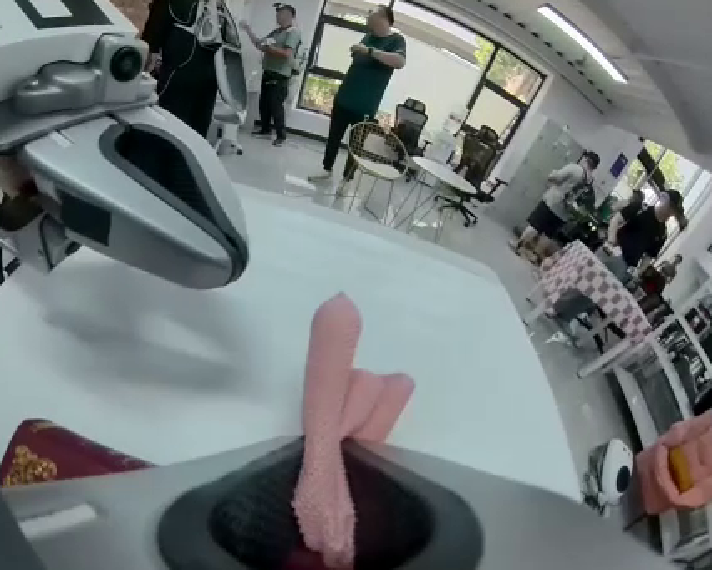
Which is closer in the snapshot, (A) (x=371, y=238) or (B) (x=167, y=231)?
(B) (x=167, y=231)

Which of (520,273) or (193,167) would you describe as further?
(520,273)

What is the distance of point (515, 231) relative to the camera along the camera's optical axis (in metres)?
4.33

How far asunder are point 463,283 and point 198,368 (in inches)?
13.83

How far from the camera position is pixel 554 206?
311.9 centimetres

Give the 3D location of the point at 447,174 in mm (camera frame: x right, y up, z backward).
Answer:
(717, 865, -1888)

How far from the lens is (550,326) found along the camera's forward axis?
2.38m

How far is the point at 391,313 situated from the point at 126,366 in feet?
0.80

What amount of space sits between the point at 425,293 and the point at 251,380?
230 mm

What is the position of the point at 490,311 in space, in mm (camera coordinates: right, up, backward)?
(195, -35, -345)

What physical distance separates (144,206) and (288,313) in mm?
150

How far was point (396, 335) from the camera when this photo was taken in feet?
0.82

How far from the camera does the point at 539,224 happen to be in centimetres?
330.1

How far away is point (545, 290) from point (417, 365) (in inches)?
97.15

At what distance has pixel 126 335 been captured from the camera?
142 mm

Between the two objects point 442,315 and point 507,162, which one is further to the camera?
point 507,162

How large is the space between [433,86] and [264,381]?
499.8 cm

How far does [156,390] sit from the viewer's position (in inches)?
5.05

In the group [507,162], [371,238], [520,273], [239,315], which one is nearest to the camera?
[239,315]

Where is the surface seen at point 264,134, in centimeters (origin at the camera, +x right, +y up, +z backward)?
(-134.0, 235.1, -347.4)

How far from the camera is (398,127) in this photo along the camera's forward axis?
3696 mm

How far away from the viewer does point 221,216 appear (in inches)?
4.45

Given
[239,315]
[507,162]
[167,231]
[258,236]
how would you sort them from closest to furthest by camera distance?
[167,231]
[239,315]
[258,236]
[507,162]
